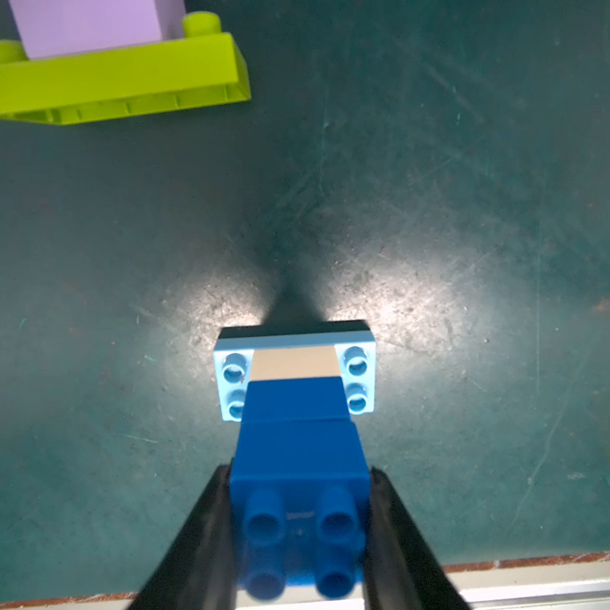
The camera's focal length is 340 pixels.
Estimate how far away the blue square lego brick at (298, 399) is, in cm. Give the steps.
Real span ~ 2.8 cm
Endpoints: (245, 402), (346, 398)
Apparent span = sqrt((346 - 245)**2 + (402 - 398)**2) = 101 px
Distance from the camera = focal length * real span / apparent span = 340 * 2.8 / 101 = 9.4 cm
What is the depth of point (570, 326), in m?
0.134
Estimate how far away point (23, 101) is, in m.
0.080
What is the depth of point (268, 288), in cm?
12.5
